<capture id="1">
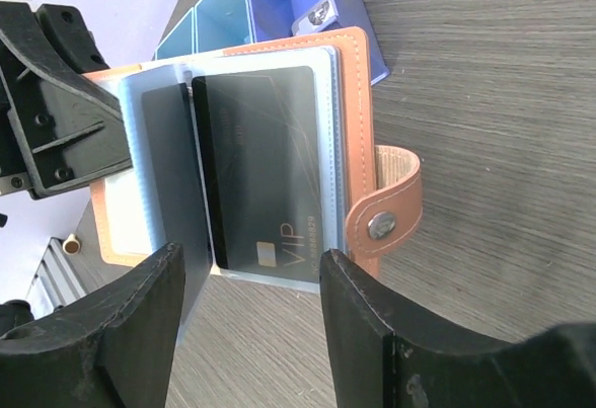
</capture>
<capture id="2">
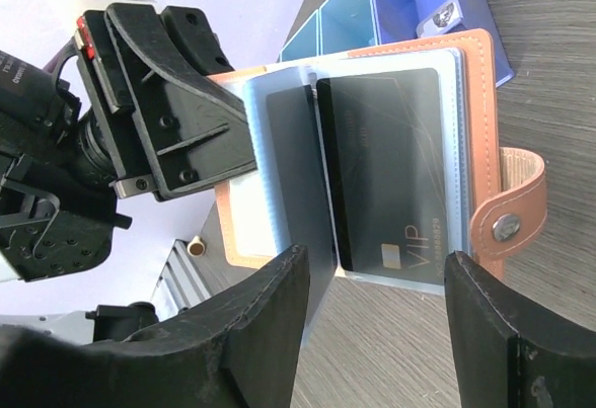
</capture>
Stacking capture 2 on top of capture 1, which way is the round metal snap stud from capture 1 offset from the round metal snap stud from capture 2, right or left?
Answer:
left
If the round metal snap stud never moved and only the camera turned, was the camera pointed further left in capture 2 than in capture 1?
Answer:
yes
